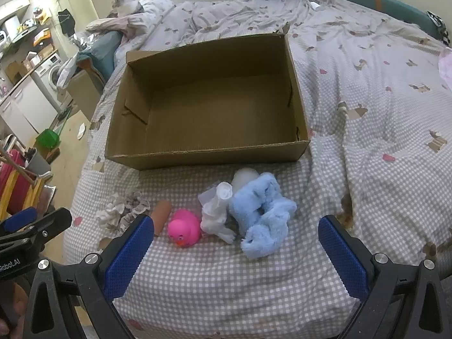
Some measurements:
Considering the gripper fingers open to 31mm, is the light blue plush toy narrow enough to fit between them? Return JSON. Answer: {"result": false}
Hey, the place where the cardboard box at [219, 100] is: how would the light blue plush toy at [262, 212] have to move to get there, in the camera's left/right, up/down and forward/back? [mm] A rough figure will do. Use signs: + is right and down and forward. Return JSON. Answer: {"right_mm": -62, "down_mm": -172, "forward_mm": 134}
